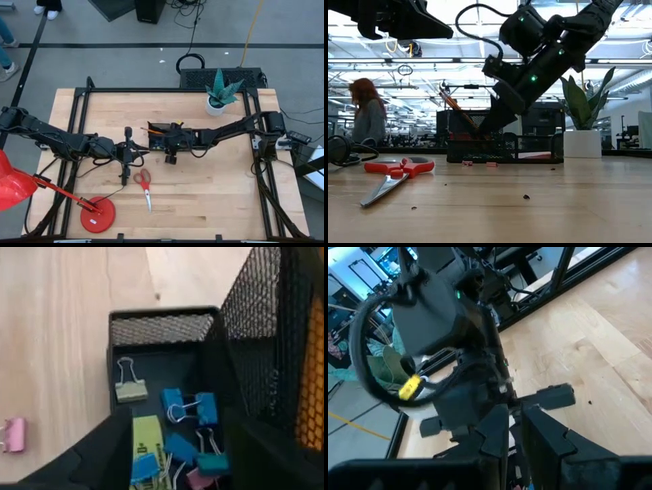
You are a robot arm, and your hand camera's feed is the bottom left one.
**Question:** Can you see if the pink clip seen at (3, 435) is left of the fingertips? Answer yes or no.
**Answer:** Yes

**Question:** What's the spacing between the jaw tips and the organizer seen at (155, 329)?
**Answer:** Close to 7.2 cm.

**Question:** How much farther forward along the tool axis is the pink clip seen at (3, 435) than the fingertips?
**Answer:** About 3.2 cm along the axis.

